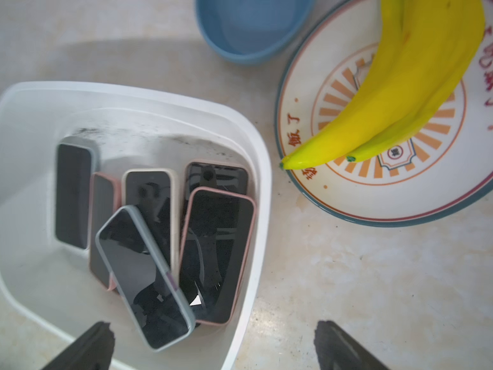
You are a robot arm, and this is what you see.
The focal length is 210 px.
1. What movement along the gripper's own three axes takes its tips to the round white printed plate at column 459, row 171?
21.5 cm right, 2.5 cm up and 11.9 cm forward.
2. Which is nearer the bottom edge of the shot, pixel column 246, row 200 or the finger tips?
The finger tips.
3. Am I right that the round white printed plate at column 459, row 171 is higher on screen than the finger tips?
Yes.
